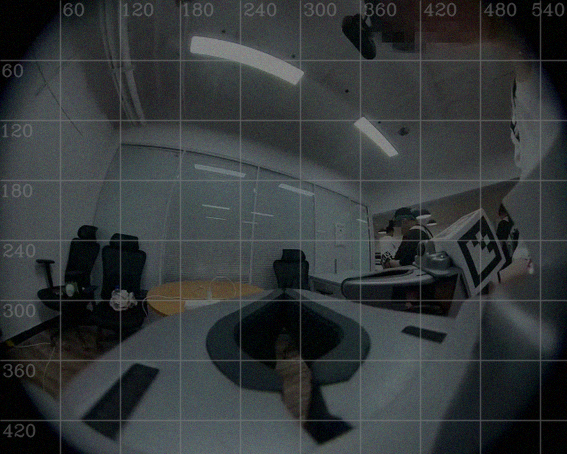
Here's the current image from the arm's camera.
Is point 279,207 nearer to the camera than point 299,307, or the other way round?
point 299,307
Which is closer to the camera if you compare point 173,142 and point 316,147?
point 173,142
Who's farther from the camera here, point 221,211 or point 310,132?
point 310,132
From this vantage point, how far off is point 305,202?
2.26 metres
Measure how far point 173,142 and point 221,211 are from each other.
1.28 metres
